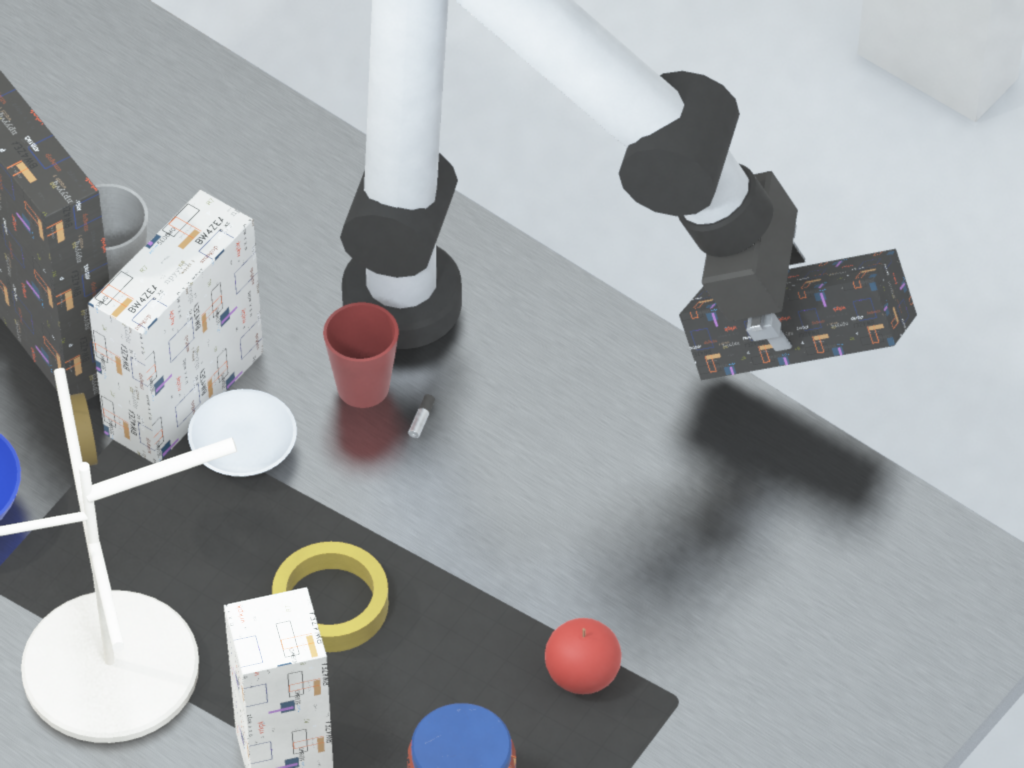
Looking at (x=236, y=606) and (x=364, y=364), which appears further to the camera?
(x=364, y=364)

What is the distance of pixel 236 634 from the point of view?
338.2 cm

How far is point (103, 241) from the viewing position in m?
3.622

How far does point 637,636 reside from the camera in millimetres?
3614

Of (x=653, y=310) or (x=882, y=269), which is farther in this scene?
(x=653, y=310)

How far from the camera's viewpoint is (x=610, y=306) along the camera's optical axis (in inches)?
151.06

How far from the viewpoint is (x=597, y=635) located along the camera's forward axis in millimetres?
3543

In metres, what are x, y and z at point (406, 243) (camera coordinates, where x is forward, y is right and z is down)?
(3.691, -0.093, -0.124)

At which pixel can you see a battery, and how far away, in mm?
[421,416], 3746 mm

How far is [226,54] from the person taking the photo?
4.026 metres

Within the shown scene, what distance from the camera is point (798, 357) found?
367.7cm

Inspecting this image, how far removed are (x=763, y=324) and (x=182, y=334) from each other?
1.658 ft

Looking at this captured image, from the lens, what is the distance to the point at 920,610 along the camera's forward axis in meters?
3.631

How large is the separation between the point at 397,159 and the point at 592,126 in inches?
47.33

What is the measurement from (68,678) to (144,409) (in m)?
0.255

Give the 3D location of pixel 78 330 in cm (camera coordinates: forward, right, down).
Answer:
(368.9, -38.3, -4.7)

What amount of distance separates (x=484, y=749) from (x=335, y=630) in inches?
8.76

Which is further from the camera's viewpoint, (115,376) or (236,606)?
(115,376)
